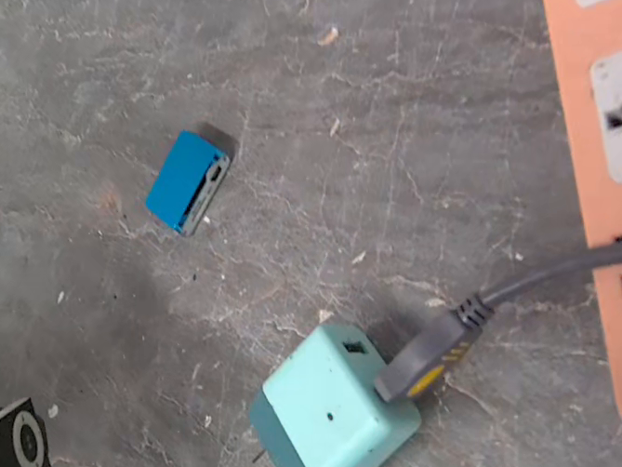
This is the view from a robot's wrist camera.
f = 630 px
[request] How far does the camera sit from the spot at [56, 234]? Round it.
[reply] 35 centimeters.
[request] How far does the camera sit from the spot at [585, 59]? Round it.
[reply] 20 centimeters.
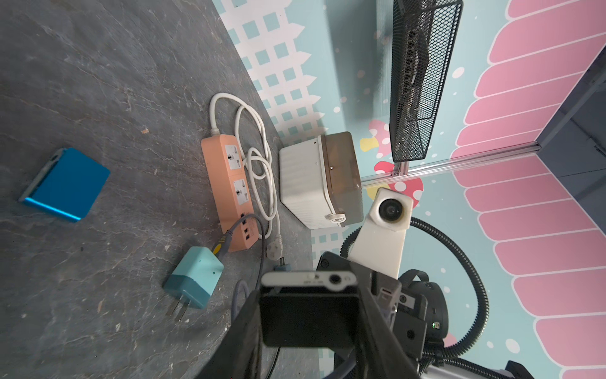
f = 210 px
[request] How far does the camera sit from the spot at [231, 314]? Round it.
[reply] 8 centimeters.
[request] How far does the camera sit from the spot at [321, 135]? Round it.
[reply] 59 centimeters.
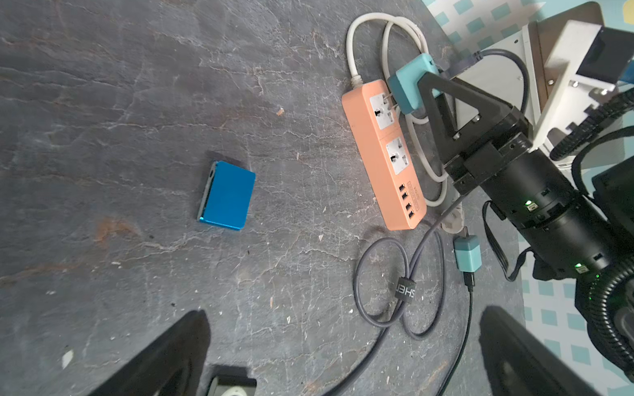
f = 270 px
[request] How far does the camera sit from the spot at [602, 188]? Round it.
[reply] 19 centimeters.
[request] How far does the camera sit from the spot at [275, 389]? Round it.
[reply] 21 centimeters.
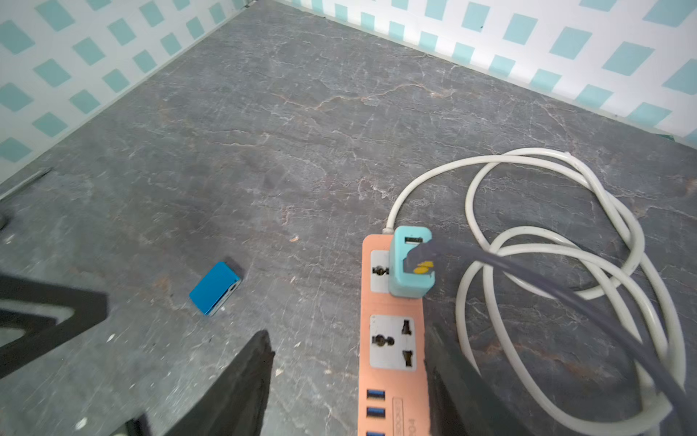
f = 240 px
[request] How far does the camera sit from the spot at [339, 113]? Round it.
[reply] 34 centimeters.
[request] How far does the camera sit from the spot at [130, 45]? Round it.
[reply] 44 centimeters.
